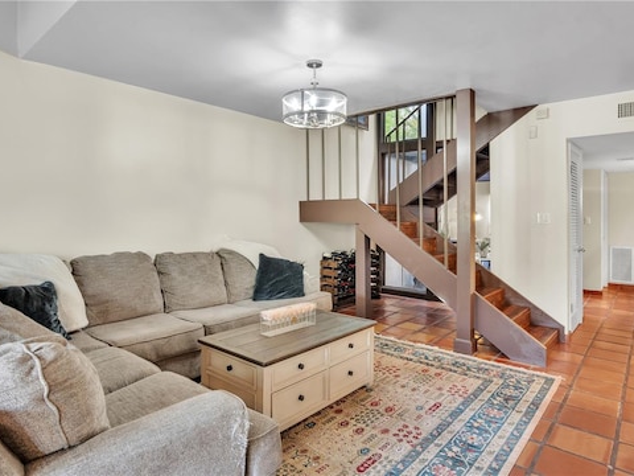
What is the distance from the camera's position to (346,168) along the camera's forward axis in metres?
5.76

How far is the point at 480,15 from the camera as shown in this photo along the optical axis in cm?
228

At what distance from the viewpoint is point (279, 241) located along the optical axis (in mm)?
4921

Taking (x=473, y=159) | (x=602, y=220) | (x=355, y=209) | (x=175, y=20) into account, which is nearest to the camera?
(x=175, y=20)

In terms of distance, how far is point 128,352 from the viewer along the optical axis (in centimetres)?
241

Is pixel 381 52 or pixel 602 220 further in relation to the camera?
pixel 602 220

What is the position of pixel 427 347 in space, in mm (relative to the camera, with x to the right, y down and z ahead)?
(1025, 1012, 3677)

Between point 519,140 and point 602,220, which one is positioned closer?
point 519,140

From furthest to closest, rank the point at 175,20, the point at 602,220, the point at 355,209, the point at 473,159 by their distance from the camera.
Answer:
the point at 602,220, the point at 355,209, the point at 473,159, the point at 175,20

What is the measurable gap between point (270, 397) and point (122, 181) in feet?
8.00

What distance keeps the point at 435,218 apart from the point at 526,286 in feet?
6.42

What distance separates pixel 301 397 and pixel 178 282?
1.73m

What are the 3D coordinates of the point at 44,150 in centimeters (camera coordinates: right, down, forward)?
(-210, -68, 307)

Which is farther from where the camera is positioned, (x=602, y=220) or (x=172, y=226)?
(x=602, y=220)

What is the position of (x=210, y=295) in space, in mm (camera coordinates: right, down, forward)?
(-971, 525, 3632)

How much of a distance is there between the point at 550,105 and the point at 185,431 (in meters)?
4.35

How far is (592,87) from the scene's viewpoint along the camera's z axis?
138 inches

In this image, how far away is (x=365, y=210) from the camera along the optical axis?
447cm

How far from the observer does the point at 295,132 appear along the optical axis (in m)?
5.13

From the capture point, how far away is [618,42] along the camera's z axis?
263 centimetres

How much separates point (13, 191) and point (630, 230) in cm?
839

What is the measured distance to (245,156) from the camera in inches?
178

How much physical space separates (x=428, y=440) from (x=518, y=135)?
3362 mm
